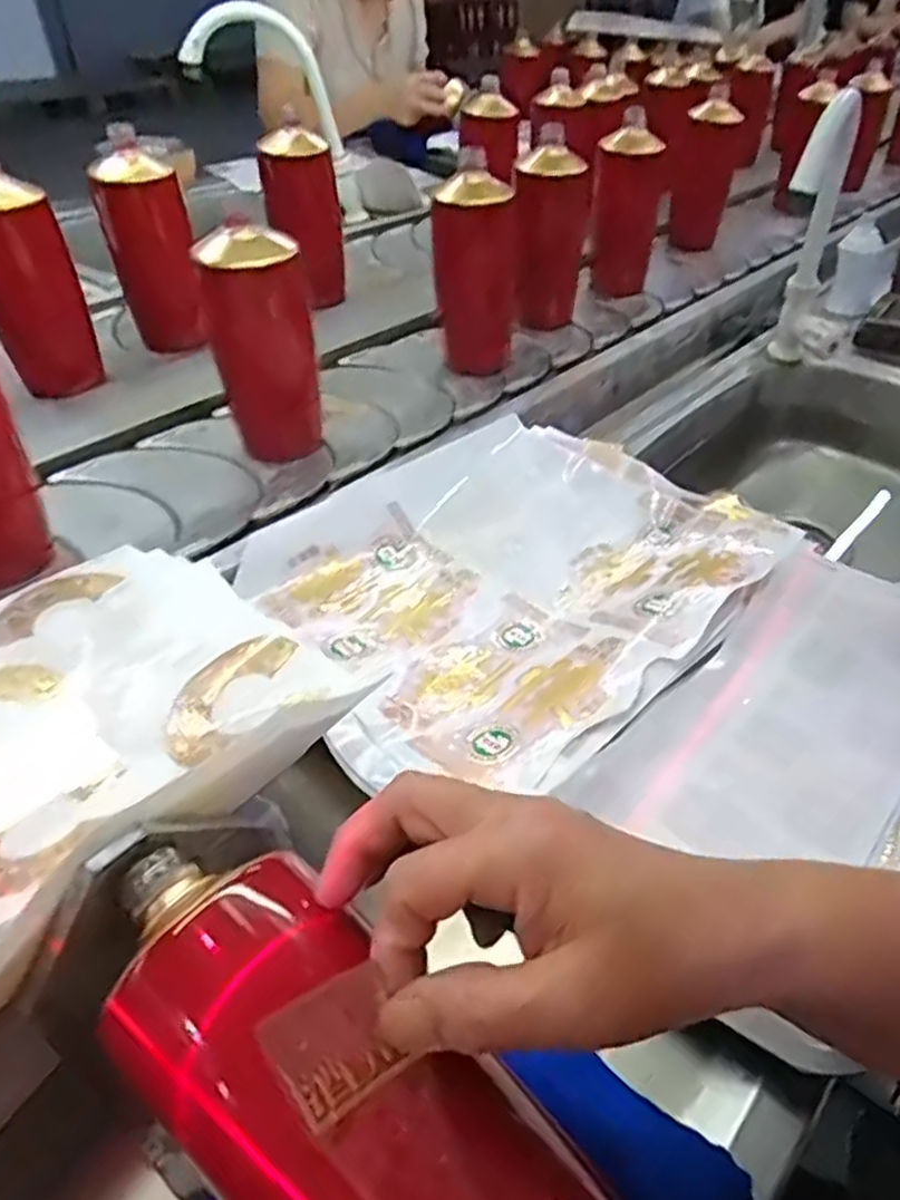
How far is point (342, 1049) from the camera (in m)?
0.225
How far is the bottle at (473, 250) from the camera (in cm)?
81.4
